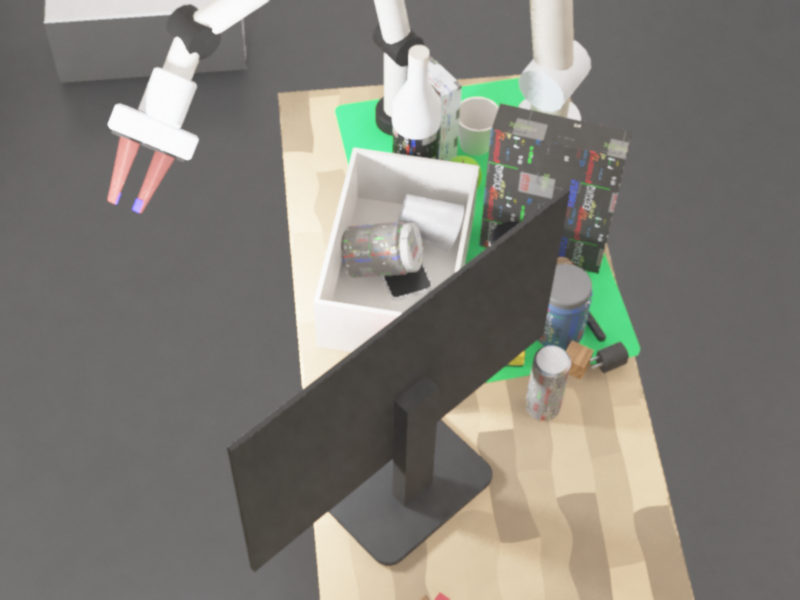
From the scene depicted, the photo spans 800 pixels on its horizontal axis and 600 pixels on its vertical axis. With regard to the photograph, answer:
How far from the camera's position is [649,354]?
3.068 meters

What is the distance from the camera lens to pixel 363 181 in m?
2.193

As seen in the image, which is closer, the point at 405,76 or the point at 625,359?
the point at 625,359

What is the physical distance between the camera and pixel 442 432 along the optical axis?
6.500 feet

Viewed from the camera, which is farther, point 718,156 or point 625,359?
point 718,156

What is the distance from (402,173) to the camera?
215.9cm

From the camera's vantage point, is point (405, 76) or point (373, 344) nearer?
point (373, 344)

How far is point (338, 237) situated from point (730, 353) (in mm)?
1321

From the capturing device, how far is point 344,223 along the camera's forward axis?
212.2 centimetres

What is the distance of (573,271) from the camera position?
2.002 m

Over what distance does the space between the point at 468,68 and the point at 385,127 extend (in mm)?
1318

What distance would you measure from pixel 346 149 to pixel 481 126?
233 millimetres

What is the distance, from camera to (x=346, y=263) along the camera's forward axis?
2085 mm

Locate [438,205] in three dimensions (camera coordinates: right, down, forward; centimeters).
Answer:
(6.0, -14.8, 212.3)

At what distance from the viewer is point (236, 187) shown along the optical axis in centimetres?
332.3

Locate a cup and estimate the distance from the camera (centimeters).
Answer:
(433,220), 211.2 centimeters

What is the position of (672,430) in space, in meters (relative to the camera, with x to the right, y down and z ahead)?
(0.596, 0.285, 2.959)

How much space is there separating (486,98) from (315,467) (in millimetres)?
931
